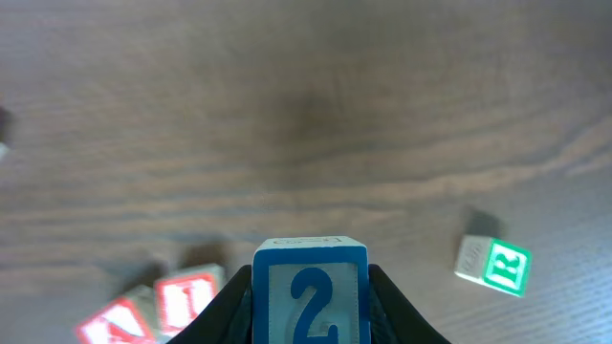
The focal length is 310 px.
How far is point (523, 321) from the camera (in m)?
0.223
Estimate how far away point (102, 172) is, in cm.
20.4
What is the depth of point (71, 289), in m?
0.193
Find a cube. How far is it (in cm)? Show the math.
Location: (493, 263)
Opposite edges: (487, 286), (502, 241)
Size in the image = √((502 - 487)² + (286 - 241)²) = 47 px
True size ≈ 3.1 cm
Depth = focal length × true size / size in the image = 310 × 3.1 / 47 = 20.4 cm
